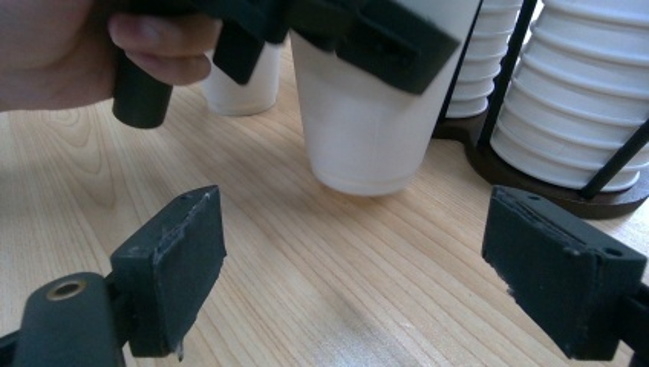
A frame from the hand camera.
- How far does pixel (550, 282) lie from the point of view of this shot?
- 7.0 cm
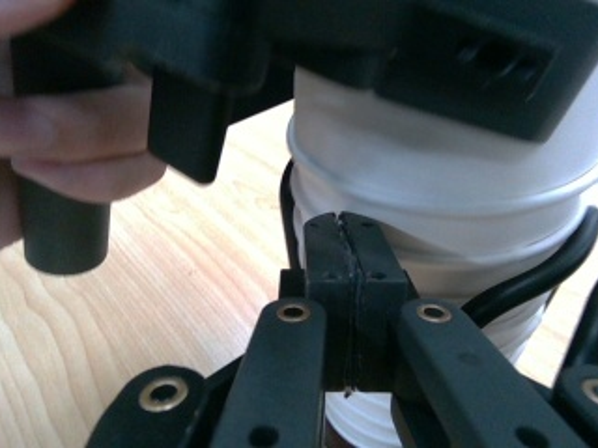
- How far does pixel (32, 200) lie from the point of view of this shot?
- 10.3 cm
